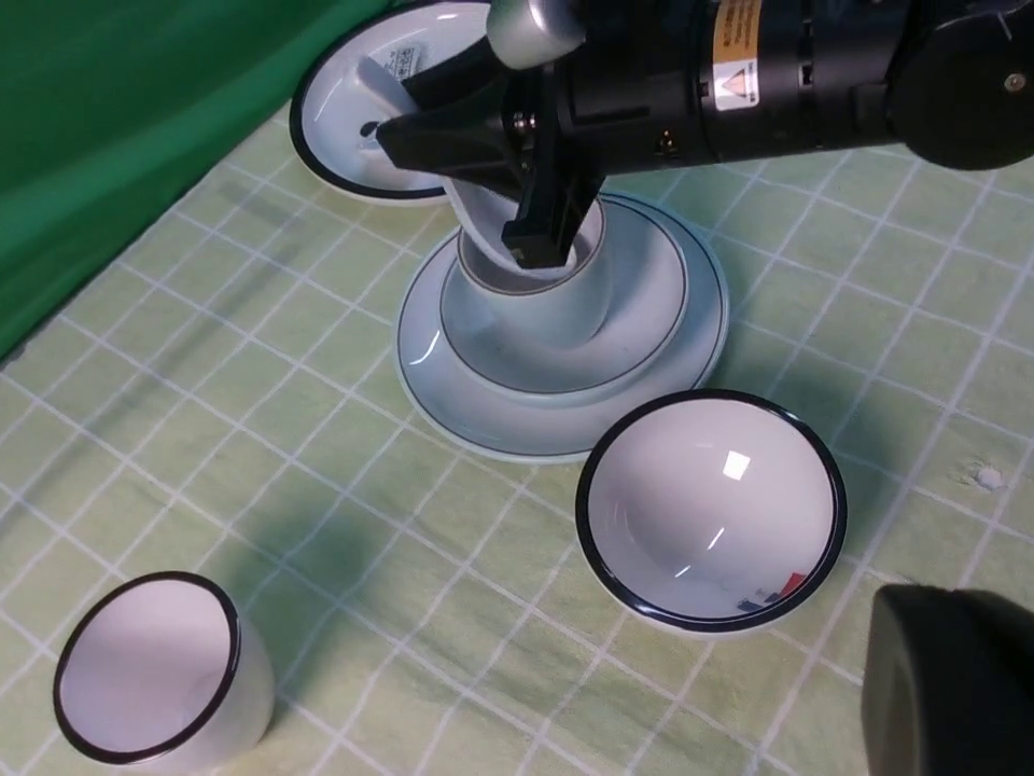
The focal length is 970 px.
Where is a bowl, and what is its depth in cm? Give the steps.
Location: (711, 502)
Edges: (576, 514), (846, 514)
Span in pixels = 846 − 576 = 270 px
Real span ≈ 11.2 cm
Depth = focal length × real span / span in pixels = 970 × 11.2 / 270 = 40.2 cm
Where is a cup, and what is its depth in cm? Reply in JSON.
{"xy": [166, 671], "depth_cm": 42.2}
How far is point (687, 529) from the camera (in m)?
0.440
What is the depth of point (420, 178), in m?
0.602
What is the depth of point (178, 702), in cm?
42.4
